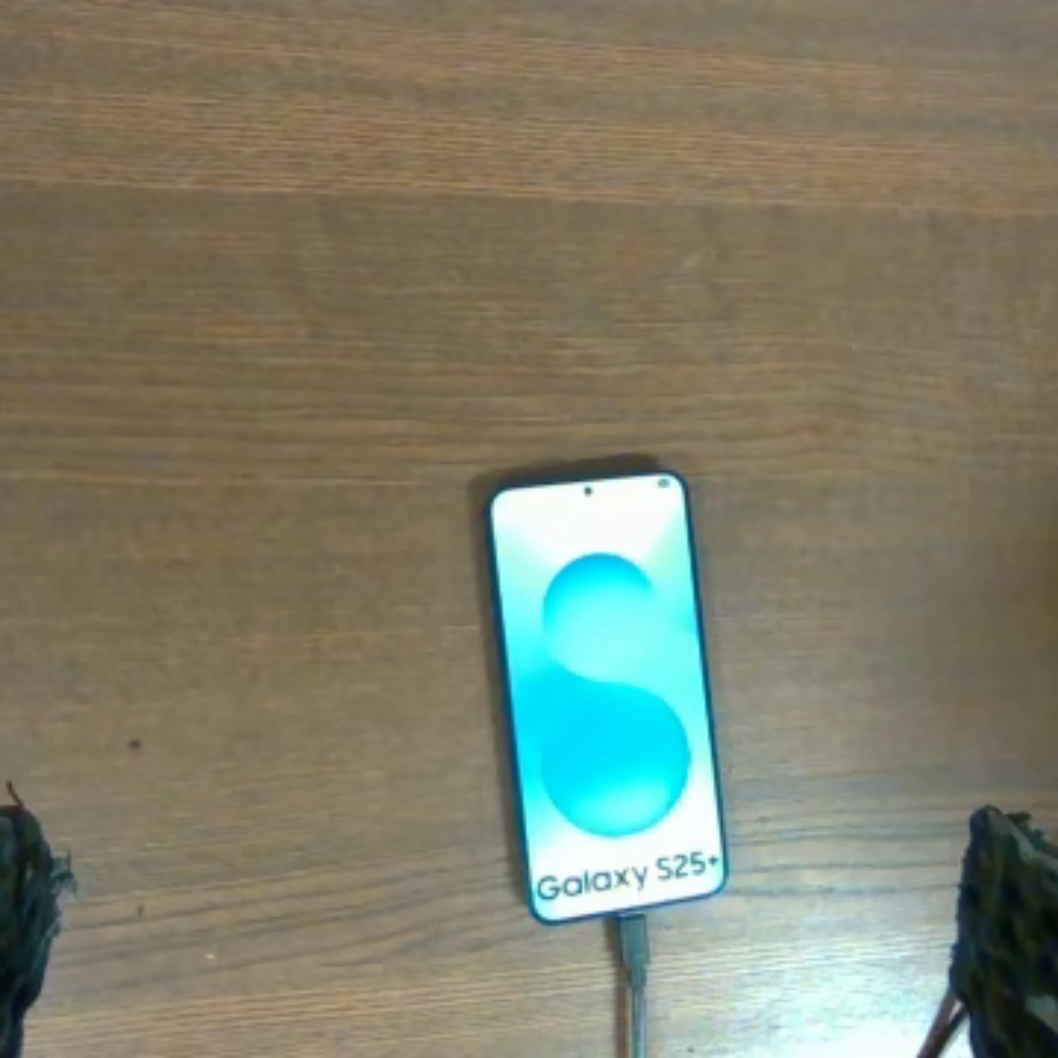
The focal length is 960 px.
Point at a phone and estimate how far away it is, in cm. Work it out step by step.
Position in the image: (592, 539)
Opposite edges: (584, 480), (630, 910)
Size in pixels = √((630 - 584)² + (910 - 480)²) = 432 px
Real size ≈ 15.7 cm
Distance = focal length × real size / size in pixels = 960 × 15.7 / 432 = 34.9 cm
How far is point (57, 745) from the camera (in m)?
0.321
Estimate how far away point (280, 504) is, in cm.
33.7
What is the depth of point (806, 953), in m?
0.367
